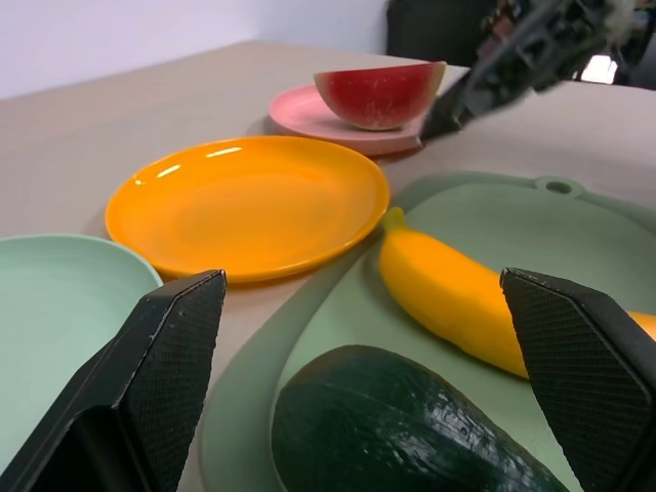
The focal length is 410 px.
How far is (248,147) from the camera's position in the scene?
0.366 metres

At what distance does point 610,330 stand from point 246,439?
0.431 feet

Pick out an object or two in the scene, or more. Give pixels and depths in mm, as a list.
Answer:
- red watermelon wedge (378, 94): 356 mm

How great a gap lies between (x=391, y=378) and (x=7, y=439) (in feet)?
0.540

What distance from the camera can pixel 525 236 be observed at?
268 mm

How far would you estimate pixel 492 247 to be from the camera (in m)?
0.256

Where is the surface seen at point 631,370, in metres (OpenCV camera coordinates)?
(0.046, 0.018, 0.060)

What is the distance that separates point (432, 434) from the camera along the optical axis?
0.106 meters

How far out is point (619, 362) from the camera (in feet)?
0.201

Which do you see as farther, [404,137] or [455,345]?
[404,137]

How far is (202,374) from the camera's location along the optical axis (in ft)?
0.284

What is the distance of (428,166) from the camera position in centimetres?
36.4

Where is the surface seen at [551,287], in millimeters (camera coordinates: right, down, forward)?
(46, 8, 82)

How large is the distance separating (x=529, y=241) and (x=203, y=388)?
23.8 centimetres

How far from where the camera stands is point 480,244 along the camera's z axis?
0.259 metres

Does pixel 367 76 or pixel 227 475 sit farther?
pixel 367 76

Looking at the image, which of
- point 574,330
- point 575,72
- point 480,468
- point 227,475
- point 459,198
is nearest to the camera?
point 574,330

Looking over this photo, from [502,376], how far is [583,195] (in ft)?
0.677
